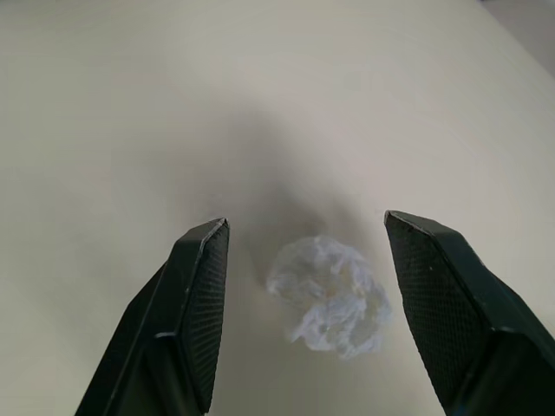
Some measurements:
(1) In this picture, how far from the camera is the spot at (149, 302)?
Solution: 6 cm.
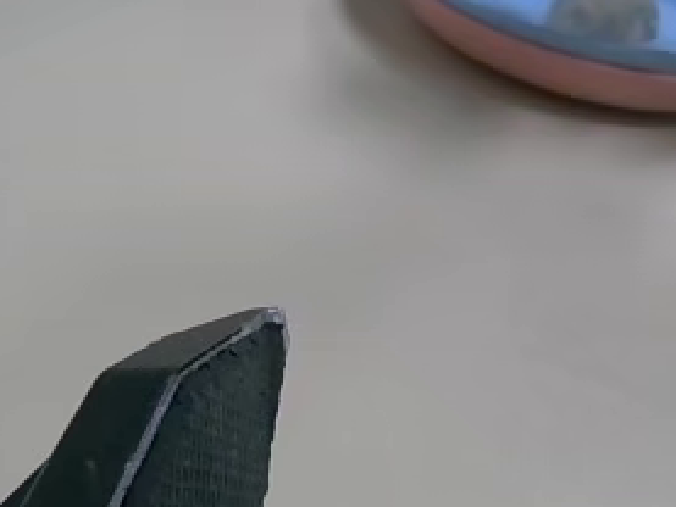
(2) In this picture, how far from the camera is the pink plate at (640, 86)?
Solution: 36 cm.
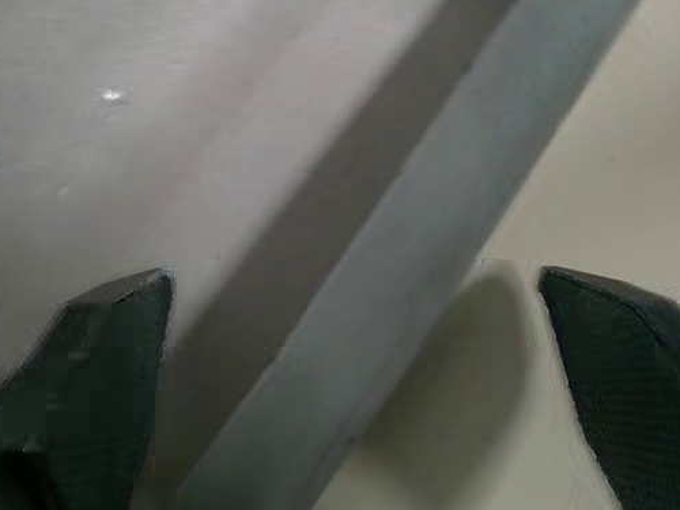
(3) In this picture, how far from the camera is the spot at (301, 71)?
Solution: 13 cm.
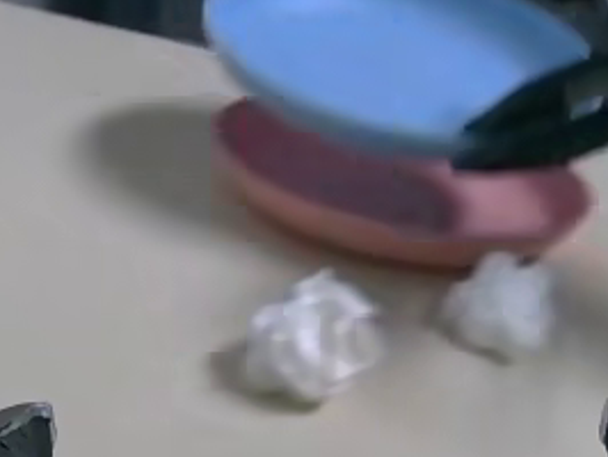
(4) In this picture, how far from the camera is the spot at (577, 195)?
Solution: 45 cm.
